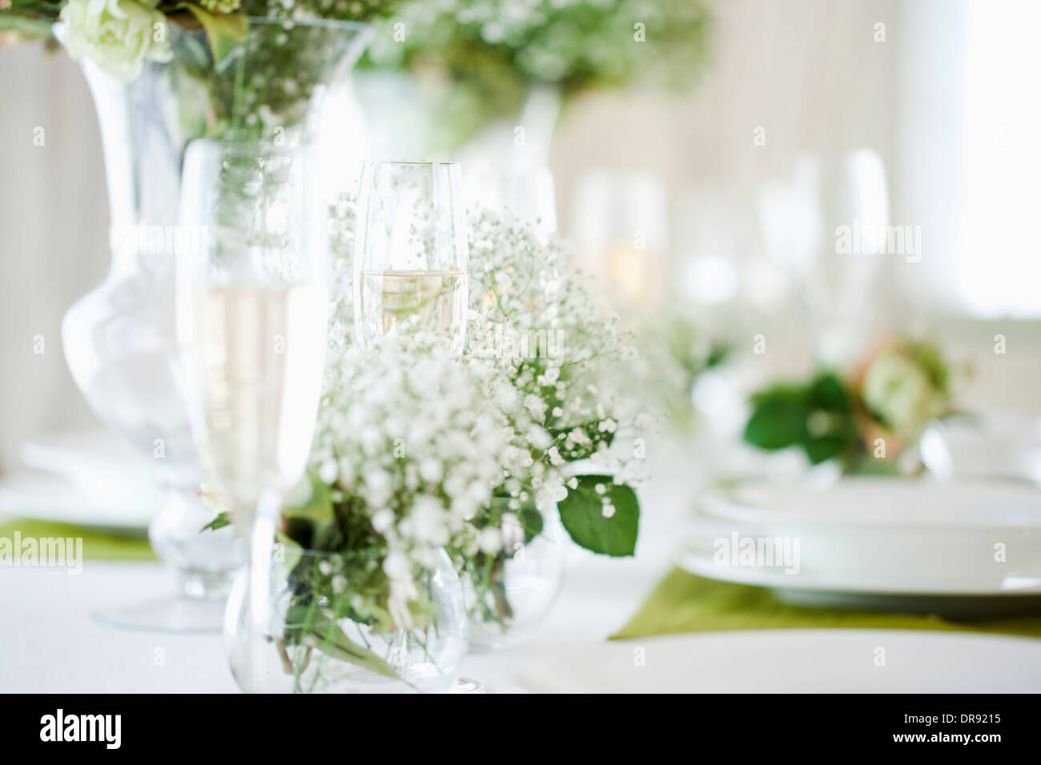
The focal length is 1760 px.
Roughly how long would you say the clear glass vase at (x=146, y=260) is? Use a full sentence.
From one end to the other, the clear glass vase at (x=146, y=260) is roughly 35 cm.

How wide must the gripper open to fit around the floral centerpiece at (x=456, y=462)? Use a full sentence.
The estimated width of the floral centerpiece at (x=456, y=462) is 16 cm.

Which is the more faraway one, the clear glass vase at (x=146, y=260) or the white dinner plate at (x=94, y=466)? Use a full sentence.
Out of the clear glass vase at (x=146, y=260) and the white dinner plate at (x=94, y=466), the one further from the camera is the white dinner plate.

